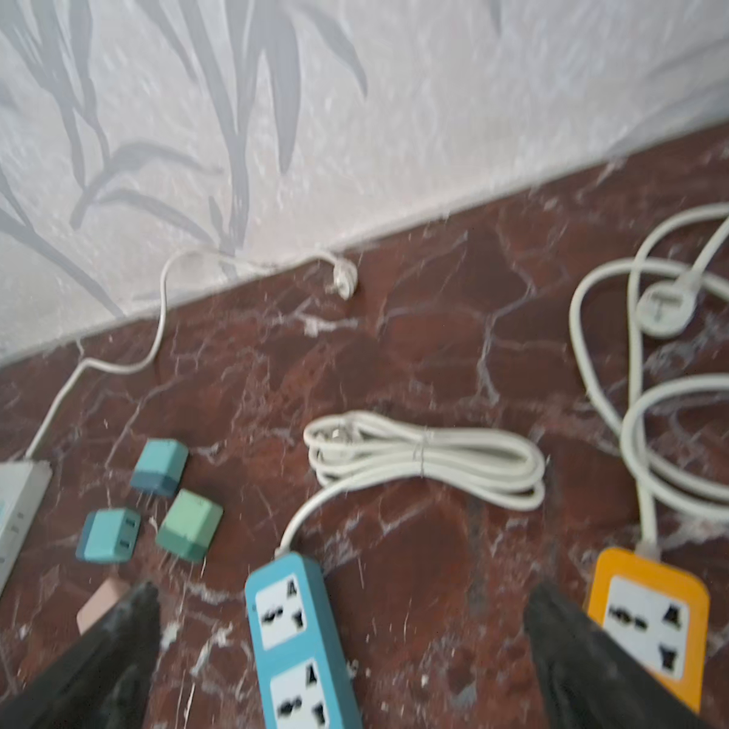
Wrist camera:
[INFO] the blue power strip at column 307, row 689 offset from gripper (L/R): left by 2.1 cm
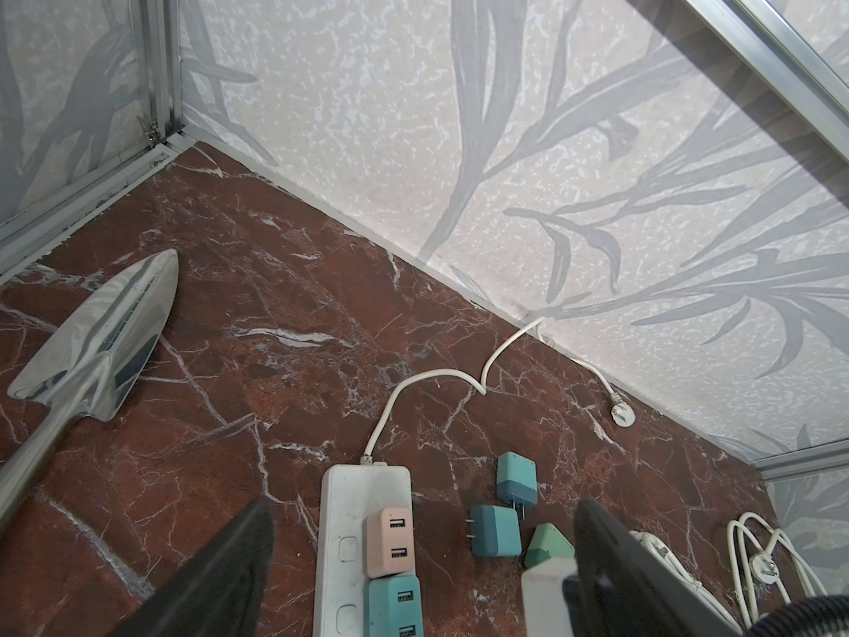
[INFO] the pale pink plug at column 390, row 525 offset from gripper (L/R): left by 2.4 cm
